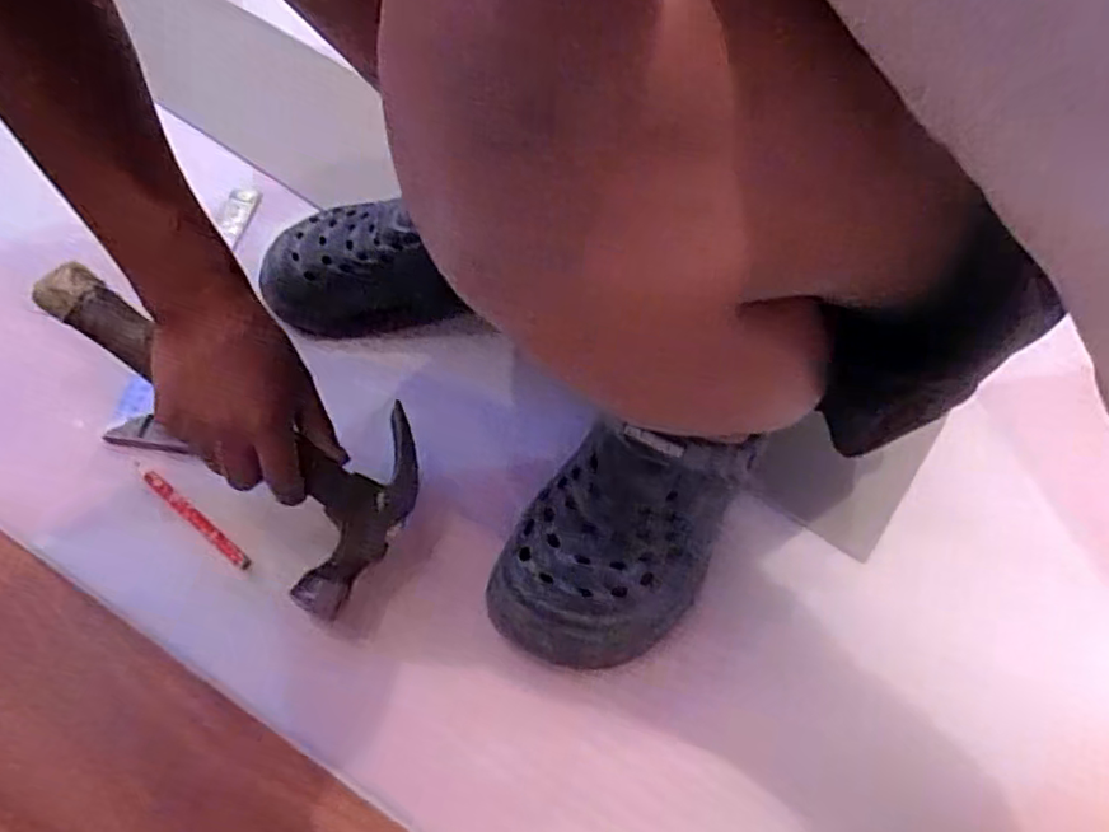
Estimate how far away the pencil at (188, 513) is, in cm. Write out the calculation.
Edge pixels: (139, 468), (249, 567)
Physical size across the line of sight ≈ 10.3 cm
Size in pixels = √((249 − 139)² + (567 − 468)²) = 148 px
Focal length ≈ 800 px
Depth = focal length × physical size ÷ size in pixels = 800 × 10.3 ÷ 148 = 55.7 cm
